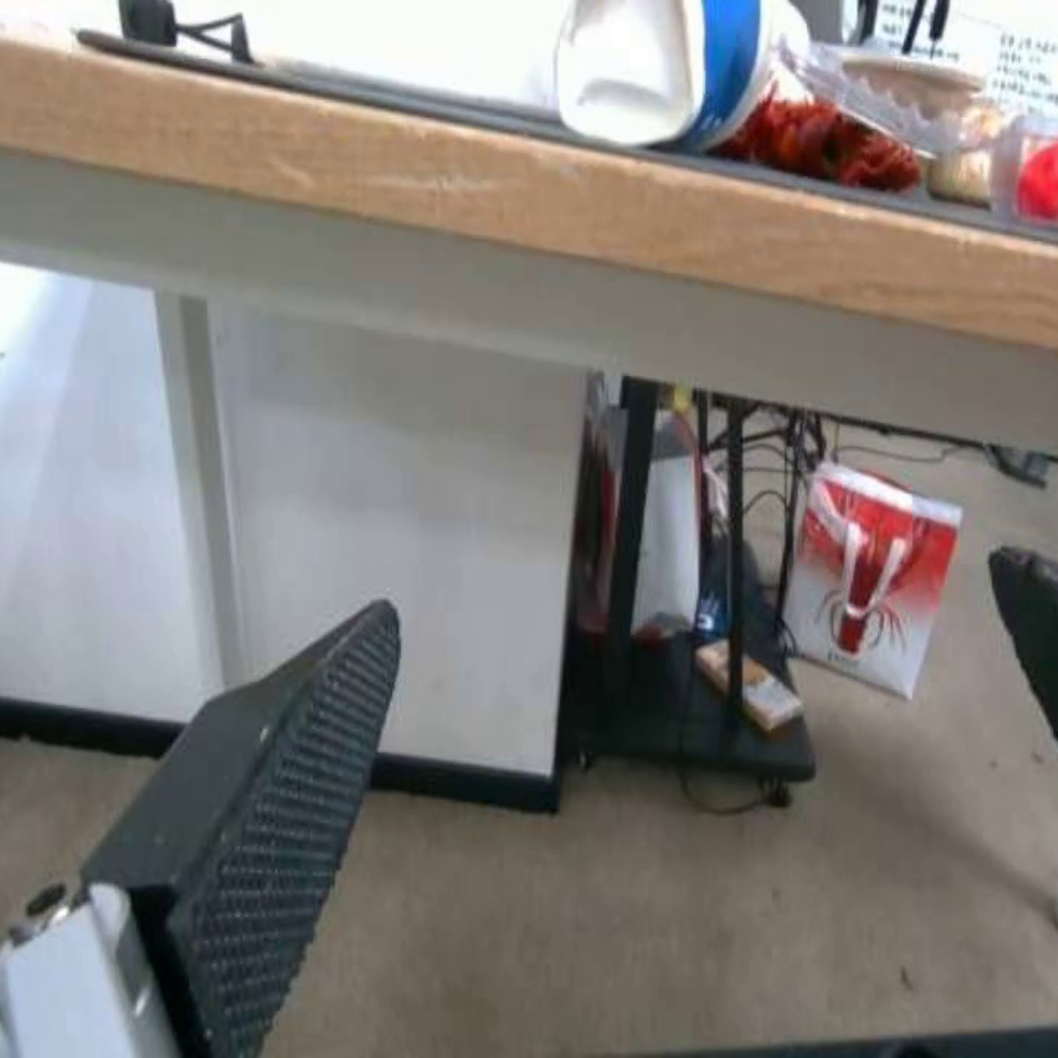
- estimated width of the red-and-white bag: 0.28m
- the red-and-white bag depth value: 1.39m
